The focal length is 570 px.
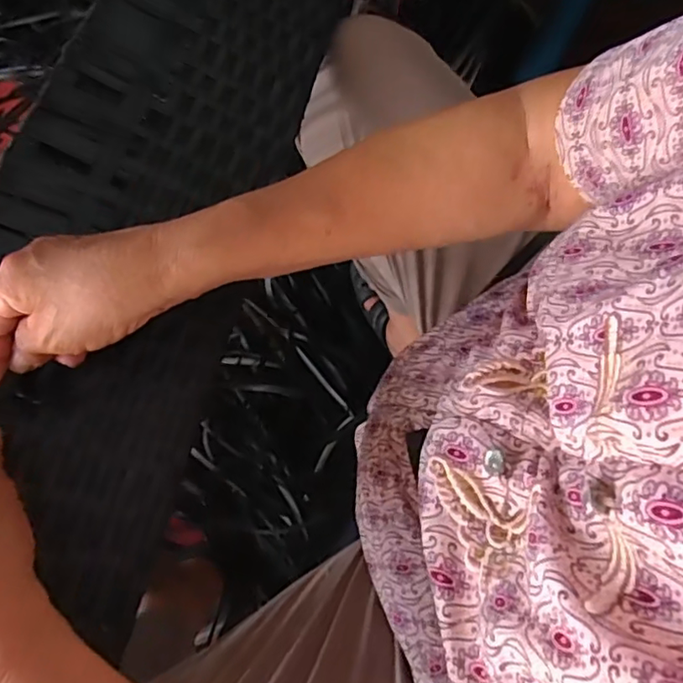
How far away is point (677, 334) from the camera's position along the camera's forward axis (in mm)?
191

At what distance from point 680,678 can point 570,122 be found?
0.727ft

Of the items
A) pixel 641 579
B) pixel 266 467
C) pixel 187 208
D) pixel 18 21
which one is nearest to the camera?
pixel 641 579

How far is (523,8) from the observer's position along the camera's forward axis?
717 millimetres

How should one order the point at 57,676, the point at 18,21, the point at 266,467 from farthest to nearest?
the point at 18,21 → the point at 266,467 → the point at 57,676

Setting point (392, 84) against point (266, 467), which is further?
point (266, 467)

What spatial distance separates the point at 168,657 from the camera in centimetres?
60.0

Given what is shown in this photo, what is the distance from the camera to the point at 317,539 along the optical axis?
0.697 metres

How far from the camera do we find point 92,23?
37.0 centimetres

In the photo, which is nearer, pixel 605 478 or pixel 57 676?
pixel 605 478

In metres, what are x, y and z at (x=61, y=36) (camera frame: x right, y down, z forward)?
(-0.546, -0.593, 0.972)

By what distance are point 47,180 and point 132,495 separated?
0.210m

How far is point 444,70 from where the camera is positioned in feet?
1.716

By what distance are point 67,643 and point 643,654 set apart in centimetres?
21.3

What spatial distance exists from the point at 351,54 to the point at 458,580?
428 mm

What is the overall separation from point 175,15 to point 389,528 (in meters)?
0.401

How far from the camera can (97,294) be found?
275 millimetres

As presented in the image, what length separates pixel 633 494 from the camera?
19.7 cm

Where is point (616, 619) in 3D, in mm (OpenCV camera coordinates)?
(78, 76, 193)

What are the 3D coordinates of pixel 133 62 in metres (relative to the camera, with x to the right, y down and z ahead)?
(-0.159, -0.214, 0.390)

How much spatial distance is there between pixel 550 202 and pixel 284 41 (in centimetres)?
27.5

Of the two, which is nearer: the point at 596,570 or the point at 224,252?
the point at 596,570

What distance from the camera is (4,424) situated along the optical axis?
334 mm
